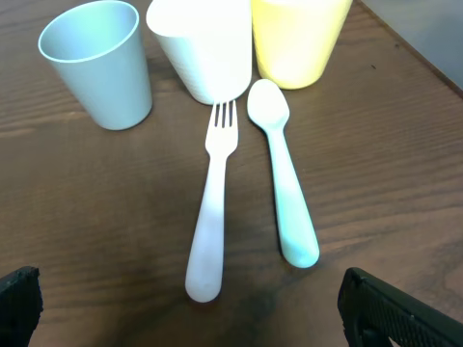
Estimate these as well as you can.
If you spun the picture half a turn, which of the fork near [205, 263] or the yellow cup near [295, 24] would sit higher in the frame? the fork
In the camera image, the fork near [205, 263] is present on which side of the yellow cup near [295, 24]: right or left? left
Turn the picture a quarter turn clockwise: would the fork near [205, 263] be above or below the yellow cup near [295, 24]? above
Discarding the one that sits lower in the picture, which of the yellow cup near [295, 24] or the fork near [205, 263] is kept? the yellow cup
